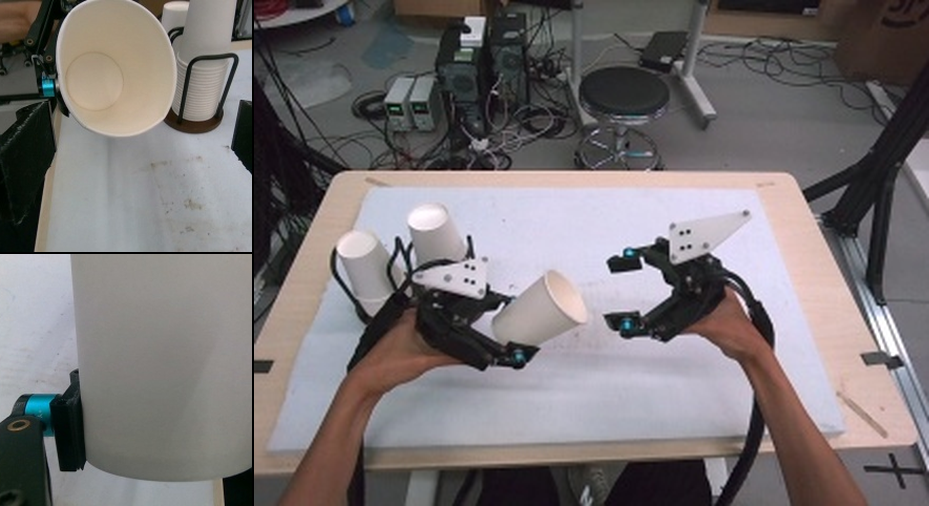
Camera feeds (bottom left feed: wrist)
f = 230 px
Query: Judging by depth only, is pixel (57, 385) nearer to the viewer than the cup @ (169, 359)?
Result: nope
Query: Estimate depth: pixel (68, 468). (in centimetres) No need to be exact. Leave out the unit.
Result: 9
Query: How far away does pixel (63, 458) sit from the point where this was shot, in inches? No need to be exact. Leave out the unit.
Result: 3
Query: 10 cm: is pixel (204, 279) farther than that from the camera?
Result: nope
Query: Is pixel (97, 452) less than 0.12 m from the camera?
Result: yep
